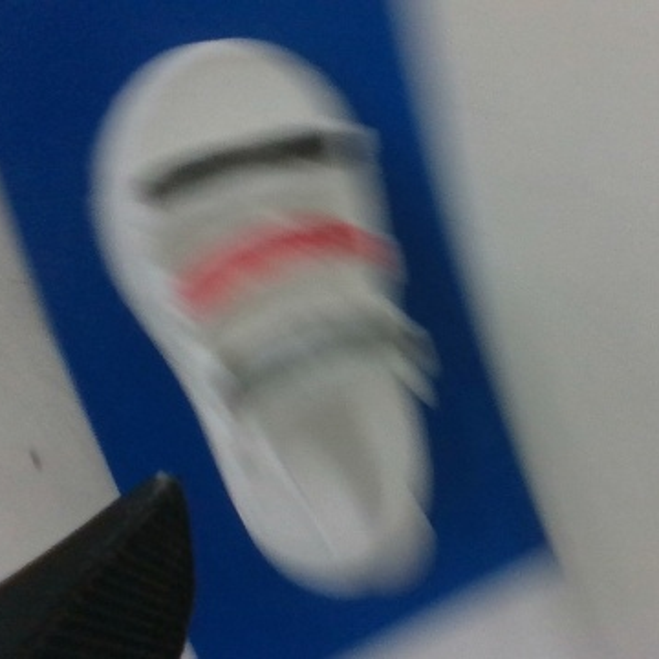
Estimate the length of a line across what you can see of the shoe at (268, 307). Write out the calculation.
Physical size ≈ 14.7 cm
Endpoints: (194, 45), (350, 596)
Apparent size = √((350 − 194)² + (596 − 45)²) = 573 px
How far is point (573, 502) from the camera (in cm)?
24.4
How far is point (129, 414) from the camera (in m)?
0.21
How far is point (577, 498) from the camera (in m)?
0.24
